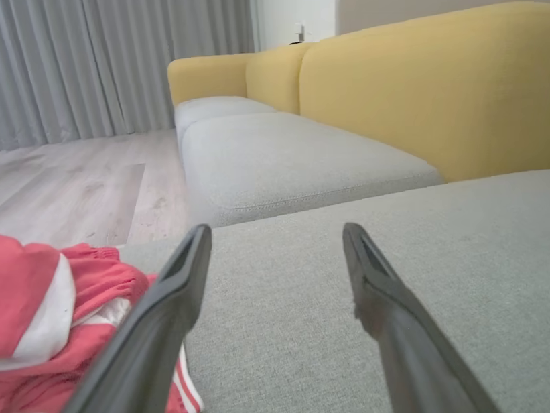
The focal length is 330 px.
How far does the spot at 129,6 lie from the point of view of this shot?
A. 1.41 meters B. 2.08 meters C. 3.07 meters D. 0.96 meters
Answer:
C
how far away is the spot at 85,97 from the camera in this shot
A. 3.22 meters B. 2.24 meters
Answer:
A
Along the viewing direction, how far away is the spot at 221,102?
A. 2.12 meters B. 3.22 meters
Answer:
A
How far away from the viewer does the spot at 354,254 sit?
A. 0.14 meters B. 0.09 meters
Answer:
B
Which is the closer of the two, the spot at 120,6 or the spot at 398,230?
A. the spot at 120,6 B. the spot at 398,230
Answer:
B
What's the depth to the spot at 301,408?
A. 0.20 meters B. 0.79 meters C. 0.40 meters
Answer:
A
